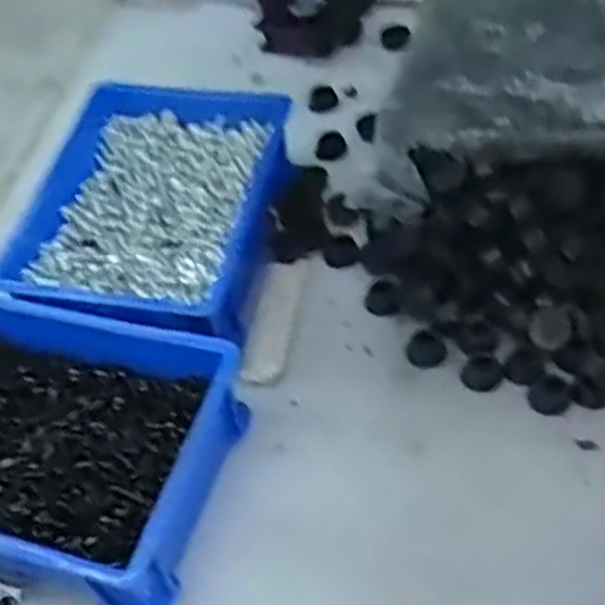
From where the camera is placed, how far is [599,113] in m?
0.546

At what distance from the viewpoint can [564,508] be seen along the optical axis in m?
0.451

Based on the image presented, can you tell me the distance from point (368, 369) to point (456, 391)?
0.179 feet

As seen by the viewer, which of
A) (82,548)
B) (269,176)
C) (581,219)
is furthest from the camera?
(269,176)

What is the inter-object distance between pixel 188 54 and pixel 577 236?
0.375m

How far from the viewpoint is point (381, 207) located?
0.574 metres

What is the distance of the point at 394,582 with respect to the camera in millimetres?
439

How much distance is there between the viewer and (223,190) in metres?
0.588

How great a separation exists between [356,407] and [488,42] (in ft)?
0.851

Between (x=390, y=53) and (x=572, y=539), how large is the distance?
41.2cm

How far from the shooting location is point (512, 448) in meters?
0.478

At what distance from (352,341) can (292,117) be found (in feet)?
0.720

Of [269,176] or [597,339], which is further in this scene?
[269,176]

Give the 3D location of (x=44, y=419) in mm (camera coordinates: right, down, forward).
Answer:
(-150, 69, 500)

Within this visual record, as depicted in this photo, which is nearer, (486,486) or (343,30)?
(486,486)

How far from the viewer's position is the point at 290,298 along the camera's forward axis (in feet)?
1.819

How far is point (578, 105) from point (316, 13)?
24.3cm

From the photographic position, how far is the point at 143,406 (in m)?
0.493

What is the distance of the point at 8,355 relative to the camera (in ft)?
1.708

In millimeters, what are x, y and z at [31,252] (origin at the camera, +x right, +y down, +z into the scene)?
(-169, -30, 548)

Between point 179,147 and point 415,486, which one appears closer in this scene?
point 415,486

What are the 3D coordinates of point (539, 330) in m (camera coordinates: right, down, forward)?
(0.140, 0.017, 0.502)

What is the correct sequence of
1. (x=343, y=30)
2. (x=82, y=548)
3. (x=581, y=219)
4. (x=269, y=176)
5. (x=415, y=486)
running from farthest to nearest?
(x=343, y=30), (x=269, y=176), (x=581, y=219), (x=415, y=486), (x=82, y=548)
